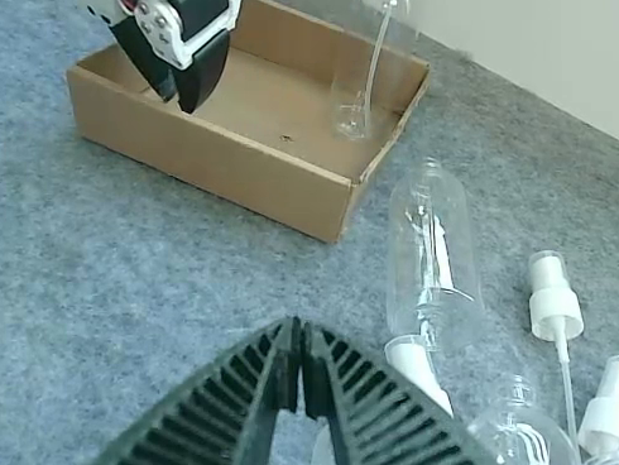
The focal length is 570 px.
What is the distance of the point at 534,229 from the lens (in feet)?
1.061

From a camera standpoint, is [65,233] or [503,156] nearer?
[65,233]

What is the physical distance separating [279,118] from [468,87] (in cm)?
16.6

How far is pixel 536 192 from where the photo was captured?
0.349 metres

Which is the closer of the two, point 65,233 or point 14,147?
point 65,233

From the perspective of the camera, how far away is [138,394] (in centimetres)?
21.5

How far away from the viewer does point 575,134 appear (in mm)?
411

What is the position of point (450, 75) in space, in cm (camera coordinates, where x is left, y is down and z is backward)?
(-11.1, -12.5, -44.3)

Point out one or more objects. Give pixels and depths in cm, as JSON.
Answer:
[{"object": "pale wall", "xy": [581, 22], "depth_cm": 40.3}, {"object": "capless bottle", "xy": [431, 253], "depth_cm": 29.4}]

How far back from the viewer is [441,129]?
384 millimetres

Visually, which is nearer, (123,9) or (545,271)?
(123,9)

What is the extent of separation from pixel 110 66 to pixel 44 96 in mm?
49

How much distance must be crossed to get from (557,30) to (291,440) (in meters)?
0.362

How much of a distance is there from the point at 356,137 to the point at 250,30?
0.365ft

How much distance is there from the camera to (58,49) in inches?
14.51

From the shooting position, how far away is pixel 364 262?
0.281m

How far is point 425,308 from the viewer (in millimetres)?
266

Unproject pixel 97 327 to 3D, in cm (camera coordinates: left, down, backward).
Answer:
(8.3, 3.8, -23.2)
